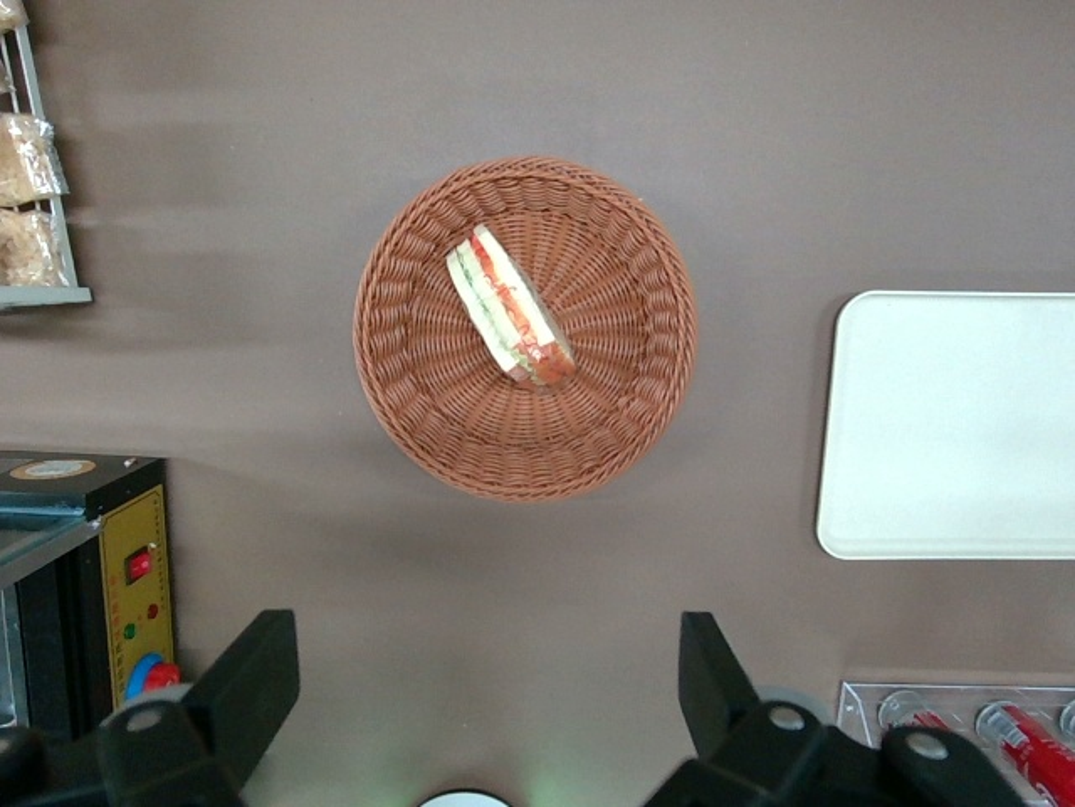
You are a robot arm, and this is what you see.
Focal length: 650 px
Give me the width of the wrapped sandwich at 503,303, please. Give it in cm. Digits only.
5.3
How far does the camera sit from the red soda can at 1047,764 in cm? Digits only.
61.5
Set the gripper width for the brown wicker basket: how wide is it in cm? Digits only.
29.0
